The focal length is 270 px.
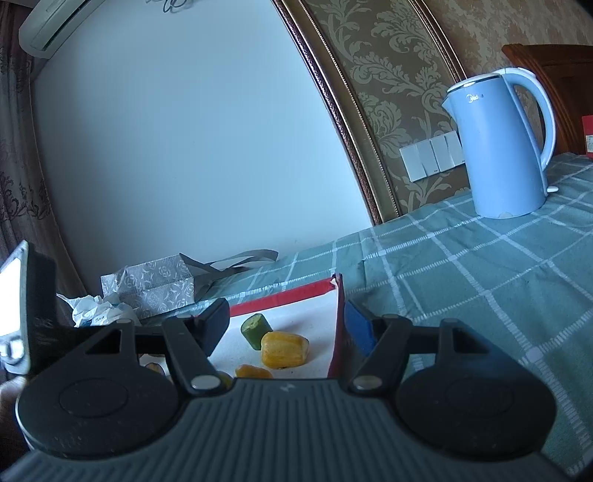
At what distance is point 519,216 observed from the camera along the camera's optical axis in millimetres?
319

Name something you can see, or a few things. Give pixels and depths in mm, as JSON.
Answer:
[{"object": "blue kettle", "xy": [497, 148], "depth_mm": 320}]

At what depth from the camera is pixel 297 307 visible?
1.180 feet

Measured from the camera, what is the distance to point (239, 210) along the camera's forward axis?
0.815m

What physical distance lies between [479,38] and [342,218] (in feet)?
2.456

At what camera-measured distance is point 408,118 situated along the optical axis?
0.598 m

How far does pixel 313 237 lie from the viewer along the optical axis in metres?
0.793

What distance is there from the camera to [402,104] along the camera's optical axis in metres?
0.593

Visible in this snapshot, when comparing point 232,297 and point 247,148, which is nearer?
point 232,297

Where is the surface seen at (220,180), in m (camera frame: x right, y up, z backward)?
(-0.198, 0.168, -0.802)

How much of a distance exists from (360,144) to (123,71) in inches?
35.05

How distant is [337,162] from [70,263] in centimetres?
119.5

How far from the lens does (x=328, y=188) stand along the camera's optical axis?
74.8 centimetres

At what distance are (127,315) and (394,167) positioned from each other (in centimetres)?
72.3

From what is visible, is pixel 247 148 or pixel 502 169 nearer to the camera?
pixel 502 169

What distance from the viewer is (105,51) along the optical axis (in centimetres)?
75.0

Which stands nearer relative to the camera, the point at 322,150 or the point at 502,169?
the point at 502,169

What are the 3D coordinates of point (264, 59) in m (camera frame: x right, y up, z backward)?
(-0.063, 0.509, -0.680)
